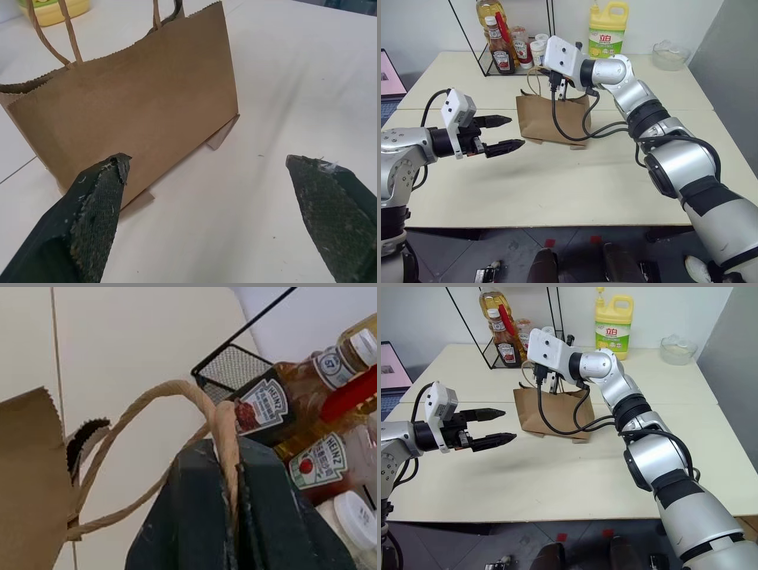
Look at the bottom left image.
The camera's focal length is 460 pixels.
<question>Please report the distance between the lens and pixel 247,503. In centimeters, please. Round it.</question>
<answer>Approx. 7 cm.</answer>
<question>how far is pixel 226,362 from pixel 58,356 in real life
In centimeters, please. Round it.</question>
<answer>Approx. 23 cm.</answer>
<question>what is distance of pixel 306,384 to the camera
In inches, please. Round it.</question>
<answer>Approx. 18 in.</answer>
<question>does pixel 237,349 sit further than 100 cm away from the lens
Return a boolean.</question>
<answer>False</answer>
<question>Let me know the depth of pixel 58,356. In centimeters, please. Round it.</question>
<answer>Approx. 41 cm.</answer>
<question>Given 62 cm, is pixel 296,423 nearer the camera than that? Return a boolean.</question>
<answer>True</answer>
